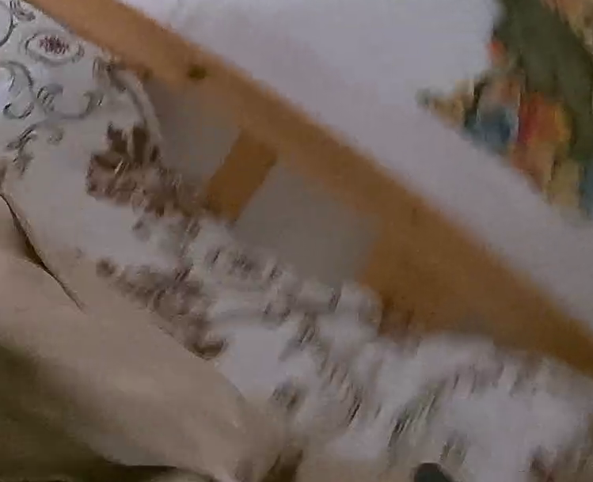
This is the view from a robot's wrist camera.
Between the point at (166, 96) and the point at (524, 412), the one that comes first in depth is the point at (524, 412).
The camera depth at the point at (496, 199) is 0.654 meters.
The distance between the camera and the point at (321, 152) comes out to 0.633 meters.
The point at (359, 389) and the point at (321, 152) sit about 0.286 meters from each other.
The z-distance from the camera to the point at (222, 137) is 0.664 meters.
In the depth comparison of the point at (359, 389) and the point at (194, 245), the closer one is the point at (359, 389).
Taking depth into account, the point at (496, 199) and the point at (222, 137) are 0.319 meters apart.
